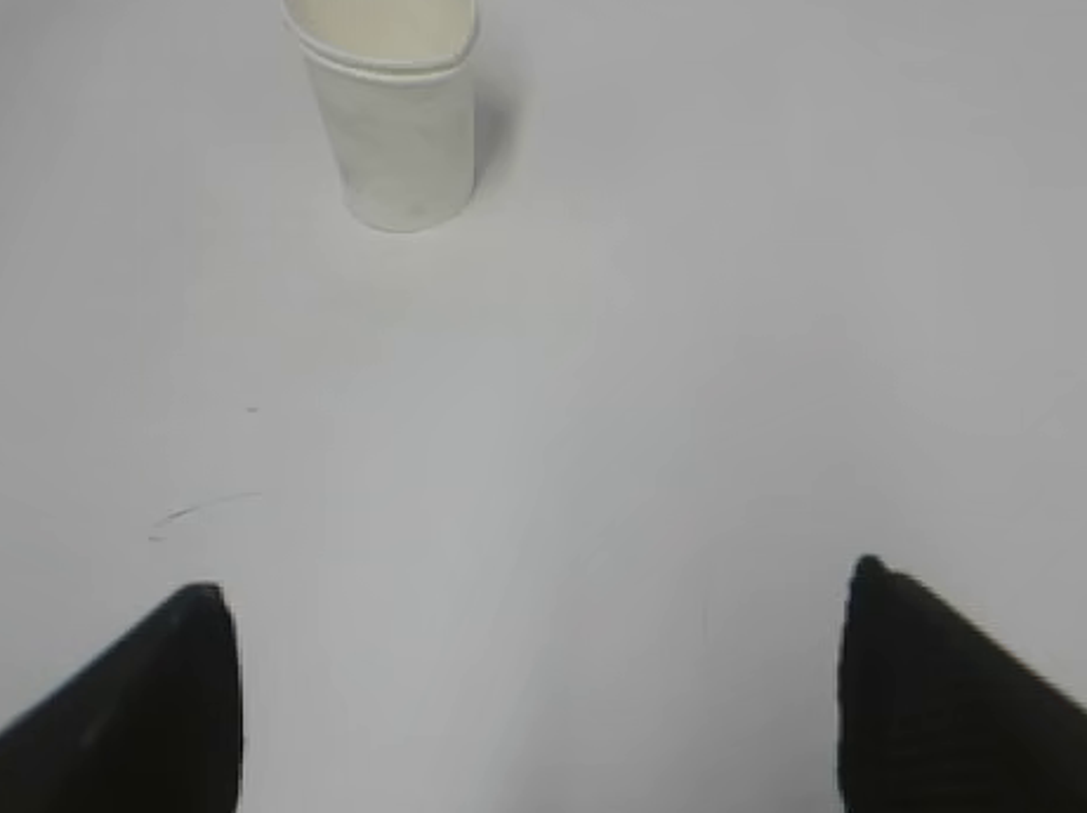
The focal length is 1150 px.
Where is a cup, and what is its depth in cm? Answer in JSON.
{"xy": [385, 78], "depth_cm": 38.9}
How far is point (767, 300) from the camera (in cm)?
43.8
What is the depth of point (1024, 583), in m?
0.369
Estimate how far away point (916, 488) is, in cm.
38.9
